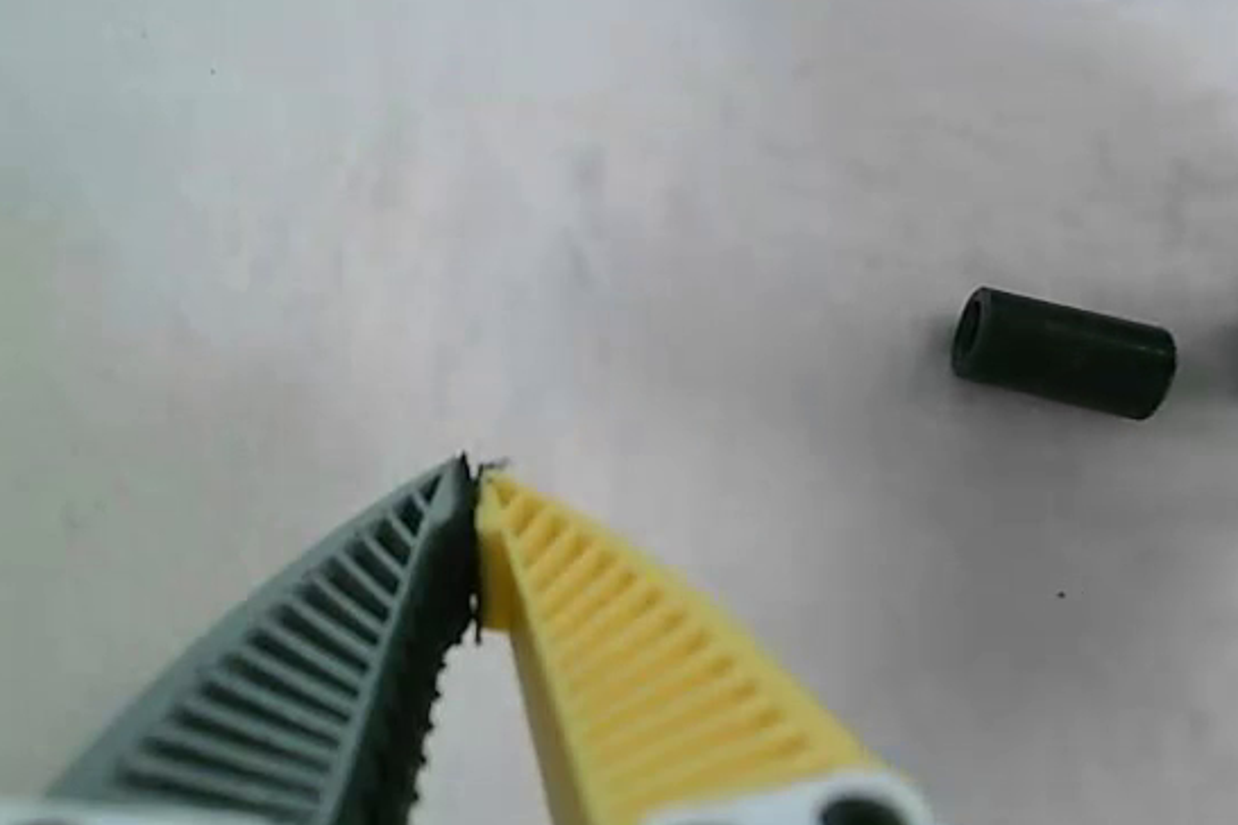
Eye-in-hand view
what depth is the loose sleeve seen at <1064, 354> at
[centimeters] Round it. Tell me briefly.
The loose sleeve seen at <1064, 354> appears at a camera distance of 19 centimeters.
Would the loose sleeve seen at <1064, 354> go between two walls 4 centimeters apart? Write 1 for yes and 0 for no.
1
